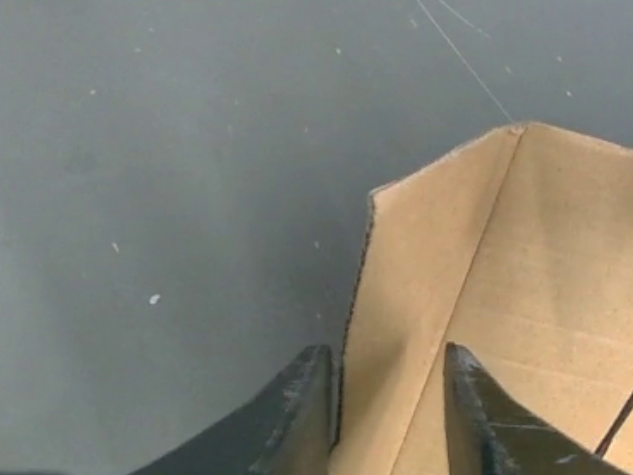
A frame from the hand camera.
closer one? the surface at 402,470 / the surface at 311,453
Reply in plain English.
It looks like the surface at 311,453 is nearer.

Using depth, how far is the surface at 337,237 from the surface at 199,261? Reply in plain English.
About 5.3 centimetres.

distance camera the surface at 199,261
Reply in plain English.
Close to 25.1 centimetres.

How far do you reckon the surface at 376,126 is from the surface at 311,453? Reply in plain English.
approx 18.9 centimetres

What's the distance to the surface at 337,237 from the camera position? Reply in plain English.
Approximately 26.4 centimetres.

